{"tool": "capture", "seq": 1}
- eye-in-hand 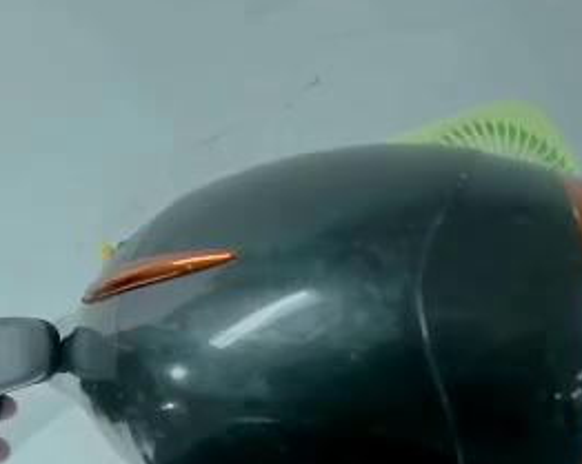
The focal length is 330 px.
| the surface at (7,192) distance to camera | 28.9 centimeters |
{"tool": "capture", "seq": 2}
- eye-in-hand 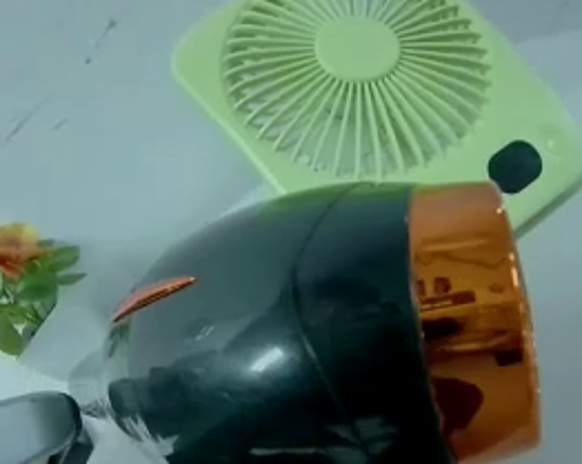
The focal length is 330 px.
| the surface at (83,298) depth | 24.6 centimeters |
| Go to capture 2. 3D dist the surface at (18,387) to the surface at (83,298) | 14.9 centimeters |
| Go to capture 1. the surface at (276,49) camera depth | 32.3 centimeters |
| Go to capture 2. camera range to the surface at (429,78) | 14.6 centimeters |
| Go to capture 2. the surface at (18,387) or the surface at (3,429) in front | the surface at (3,429) |
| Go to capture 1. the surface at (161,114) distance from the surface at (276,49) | 12.0 centimeters |
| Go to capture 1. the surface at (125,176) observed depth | 32.0 centimeters |
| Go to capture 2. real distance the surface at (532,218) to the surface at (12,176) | 33.7 centimeters |
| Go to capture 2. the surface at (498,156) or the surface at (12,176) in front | the surface at (498,156) |
